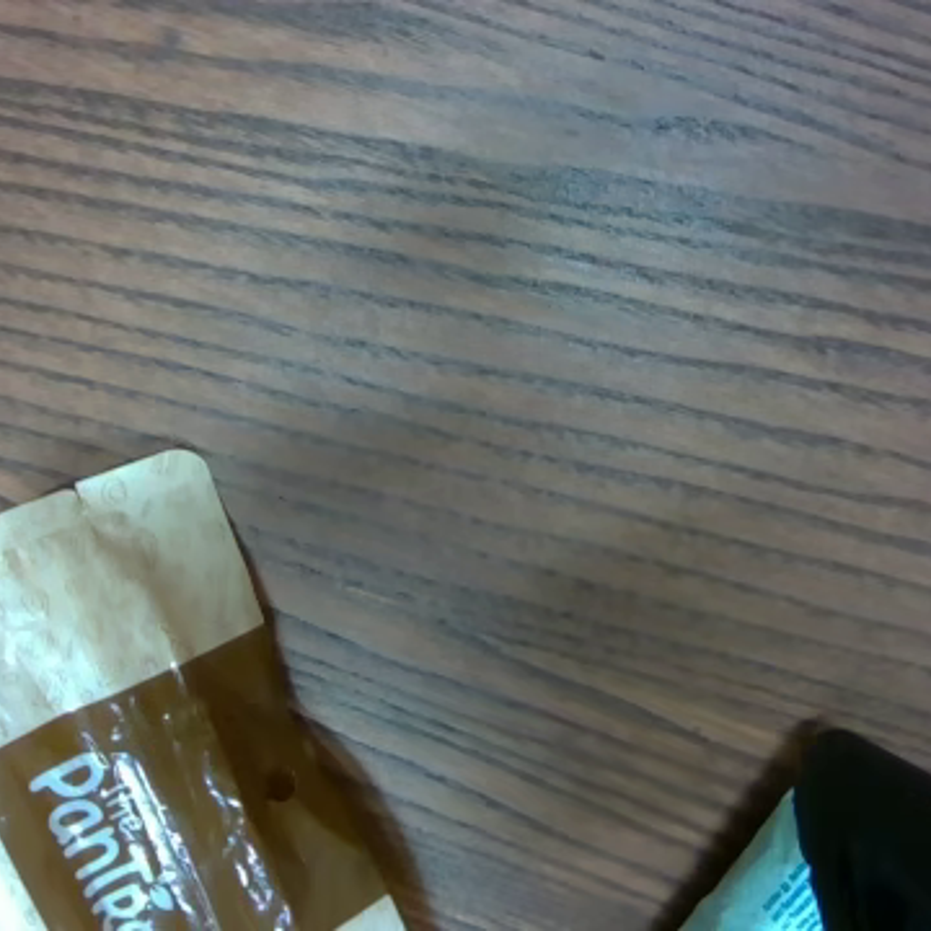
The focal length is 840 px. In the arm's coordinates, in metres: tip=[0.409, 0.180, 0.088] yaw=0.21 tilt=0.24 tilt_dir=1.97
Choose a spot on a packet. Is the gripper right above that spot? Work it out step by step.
Packet: at (148, 802)
Spot straight below the gripper: (417, 539)
Offset right in the image ≈ -0.053 m
Offset up in the image ≈ -0.048 m
Image right, in the arm's axes = (cos(yaw), sin(yaw)) = (cos(0.21), sin(0.21)) = (0.978, 0.208)
Image up, in the arm's axes = (-sin(yaw), cos(yaw)) = (-0.208, 0.978)
Move = offset right × image right + offset up × image up = -0.053 × (0.978, 0.208) + (-0.048) × (-0.208, 0.978) = (-0.042, -0.058) m
Goal = tip + move = (0.409, 0.180) + (-0.042, -0.058) = (0.367, 0.122) m
Length of the move = √((-0.042)² + (-0.058)²) = 0.072 m
Lined up (within 0.02 m)? 0.072 ≥ 0.02, so no
